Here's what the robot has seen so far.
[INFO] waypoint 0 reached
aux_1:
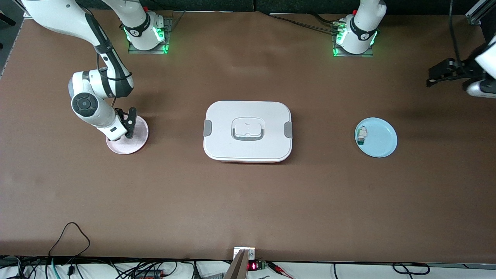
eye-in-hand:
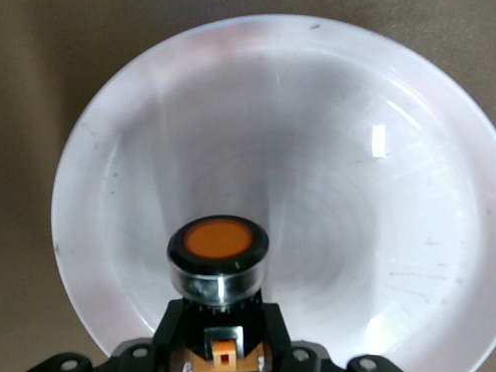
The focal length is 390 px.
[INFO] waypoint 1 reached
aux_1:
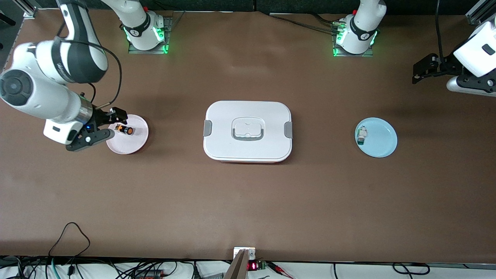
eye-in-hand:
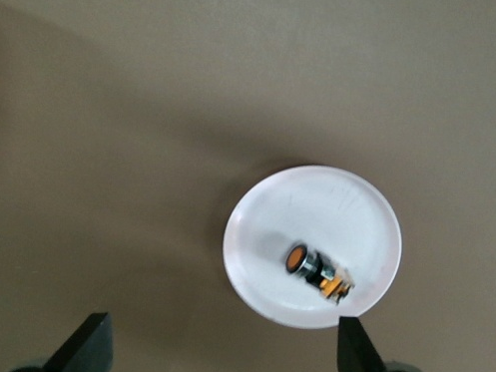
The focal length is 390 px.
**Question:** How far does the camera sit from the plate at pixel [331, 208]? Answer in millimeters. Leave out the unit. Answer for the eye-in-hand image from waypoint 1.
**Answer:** 408

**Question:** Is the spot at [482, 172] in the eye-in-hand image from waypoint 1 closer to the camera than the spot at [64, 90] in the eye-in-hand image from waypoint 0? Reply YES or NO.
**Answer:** NO

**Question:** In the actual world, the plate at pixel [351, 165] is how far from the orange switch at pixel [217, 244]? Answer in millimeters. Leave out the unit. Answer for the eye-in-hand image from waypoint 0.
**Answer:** 61

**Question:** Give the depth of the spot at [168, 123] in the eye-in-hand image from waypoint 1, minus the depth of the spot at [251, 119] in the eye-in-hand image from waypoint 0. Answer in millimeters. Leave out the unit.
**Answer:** 248

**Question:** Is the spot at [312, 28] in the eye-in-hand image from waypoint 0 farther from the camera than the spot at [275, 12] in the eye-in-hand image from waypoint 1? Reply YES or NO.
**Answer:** NO

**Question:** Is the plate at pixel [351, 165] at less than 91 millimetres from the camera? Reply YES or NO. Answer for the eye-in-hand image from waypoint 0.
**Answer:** NO

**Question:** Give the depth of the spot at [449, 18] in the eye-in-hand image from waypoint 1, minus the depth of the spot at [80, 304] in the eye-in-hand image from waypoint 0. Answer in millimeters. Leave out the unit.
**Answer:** 178

